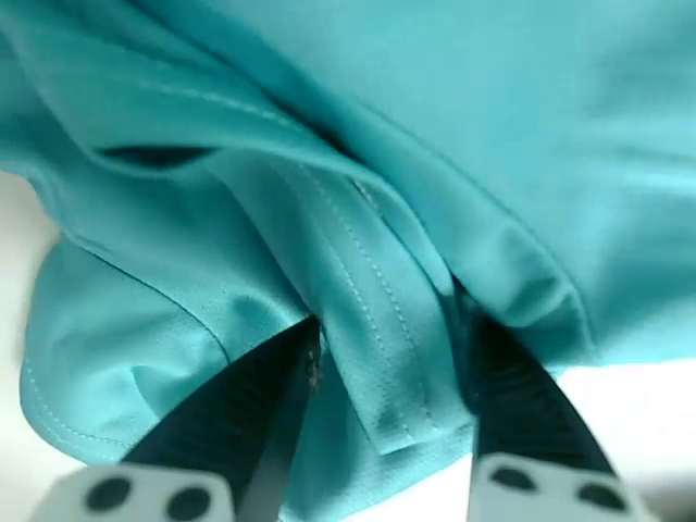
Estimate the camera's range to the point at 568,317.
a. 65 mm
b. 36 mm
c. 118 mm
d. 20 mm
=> c
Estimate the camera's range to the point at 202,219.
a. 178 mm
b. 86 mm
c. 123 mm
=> c
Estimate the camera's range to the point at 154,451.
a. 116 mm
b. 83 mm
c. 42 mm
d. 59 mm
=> b
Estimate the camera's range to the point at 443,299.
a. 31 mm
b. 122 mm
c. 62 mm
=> b
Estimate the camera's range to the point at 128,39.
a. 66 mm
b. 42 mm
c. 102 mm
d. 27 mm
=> c
